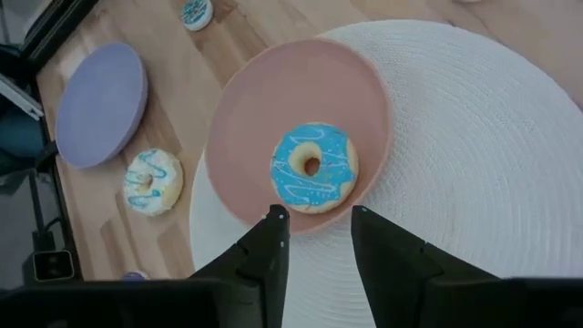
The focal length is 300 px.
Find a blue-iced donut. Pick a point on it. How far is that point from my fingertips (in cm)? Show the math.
Where the fingertips would meet: at (320, 216), depth ≈ 10.9 cm
Blue-iced donut: at (314, 192), depth ≈ 25.2 cm
Ahead = object depth - fingertip depth = 25.2 - 10.9 = 14.3 cm
Right of the fingertips ≈ 0.9 cm
Down from the fingertips ≈ 0.4 cm
Total distance = √(ahead² + right² + down²) = √(14.3² + 0.9² + 0.4²) = 14.3 cm
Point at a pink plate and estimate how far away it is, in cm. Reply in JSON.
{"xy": [308, 82], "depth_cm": 31.0}
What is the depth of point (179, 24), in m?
0.43
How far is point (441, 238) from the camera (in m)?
0.23
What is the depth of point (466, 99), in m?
0.25
